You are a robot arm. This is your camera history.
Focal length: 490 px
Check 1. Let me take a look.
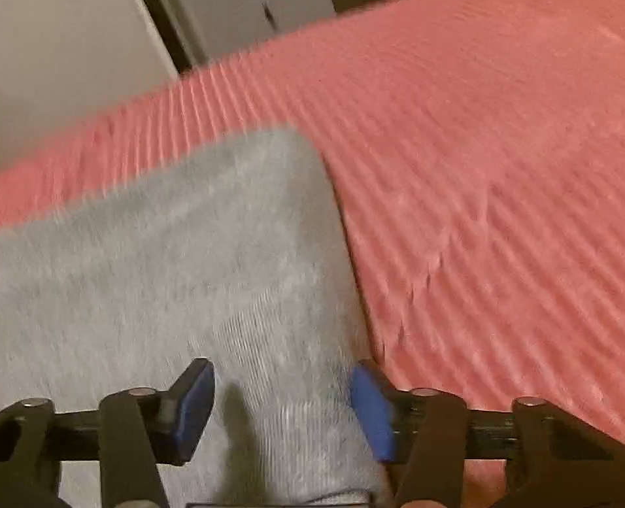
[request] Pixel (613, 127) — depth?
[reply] 31.4 cm
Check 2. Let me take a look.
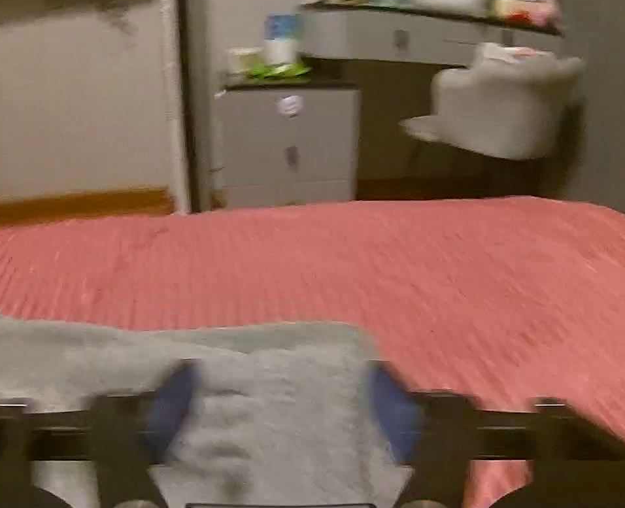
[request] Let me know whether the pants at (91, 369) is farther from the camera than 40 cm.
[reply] No
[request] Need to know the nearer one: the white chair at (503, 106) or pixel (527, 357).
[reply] Pixel (527, 357)
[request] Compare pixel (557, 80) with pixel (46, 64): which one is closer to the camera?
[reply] Pixel (557, 80)
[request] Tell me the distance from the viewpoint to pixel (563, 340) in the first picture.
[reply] 22.2 cm
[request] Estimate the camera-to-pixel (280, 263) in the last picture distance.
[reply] 52.1 cm
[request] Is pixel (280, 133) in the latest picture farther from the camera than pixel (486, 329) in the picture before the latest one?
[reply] Yes
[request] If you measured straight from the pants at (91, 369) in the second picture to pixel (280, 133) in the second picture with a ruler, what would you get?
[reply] 126.9 cm
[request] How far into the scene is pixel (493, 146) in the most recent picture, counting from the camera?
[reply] 139.7 cm
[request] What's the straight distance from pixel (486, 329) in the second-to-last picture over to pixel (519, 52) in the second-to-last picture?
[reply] 30.7 cm
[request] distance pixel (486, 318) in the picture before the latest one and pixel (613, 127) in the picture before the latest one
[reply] 20.2 cm
